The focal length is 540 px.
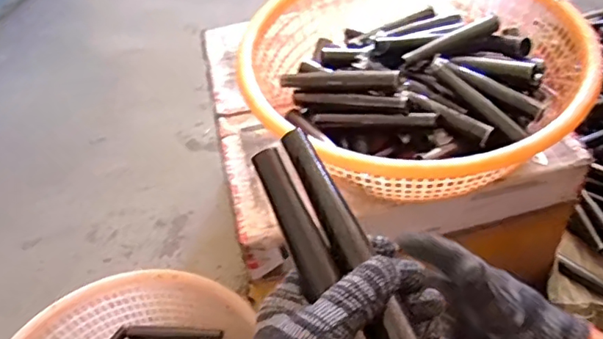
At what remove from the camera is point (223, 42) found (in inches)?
34.88

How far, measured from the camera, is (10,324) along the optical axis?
925mm

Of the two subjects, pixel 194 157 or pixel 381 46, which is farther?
pixel 194 157

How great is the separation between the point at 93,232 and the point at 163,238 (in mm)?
130

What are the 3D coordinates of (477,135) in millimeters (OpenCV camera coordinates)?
(208, -39, 623)

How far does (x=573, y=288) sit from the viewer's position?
824mm

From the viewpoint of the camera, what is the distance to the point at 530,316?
14.14 inches

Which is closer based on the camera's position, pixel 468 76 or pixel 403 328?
pixel 403 328

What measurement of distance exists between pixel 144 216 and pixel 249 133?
40.1 cm

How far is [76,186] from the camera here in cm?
110.2

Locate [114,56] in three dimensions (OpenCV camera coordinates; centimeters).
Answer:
(-45.4, -27.2, 140.8)

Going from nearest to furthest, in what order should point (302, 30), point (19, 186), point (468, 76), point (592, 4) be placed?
point (468, 76), point (302, 30), point (19, 186), point (592, 4)

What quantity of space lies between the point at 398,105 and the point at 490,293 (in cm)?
32.9

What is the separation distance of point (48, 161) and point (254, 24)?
2.241 ft

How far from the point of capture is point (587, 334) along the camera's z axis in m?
0.36

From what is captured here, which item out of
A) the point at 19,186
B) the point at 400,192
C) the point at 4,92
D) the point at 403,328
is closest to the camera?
the point at 403,328

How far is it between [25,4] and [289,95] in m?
1.23

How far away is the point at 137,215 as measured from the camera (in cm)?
104.2

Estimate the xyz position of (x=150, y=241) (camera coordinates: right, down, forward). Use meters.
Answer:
(-0.272, 0.135, 1.004)

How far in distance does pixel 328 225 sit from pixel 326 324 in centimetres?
7.0

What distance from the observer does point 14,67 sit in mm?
1401

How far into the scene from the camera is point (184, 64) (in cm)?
133.1
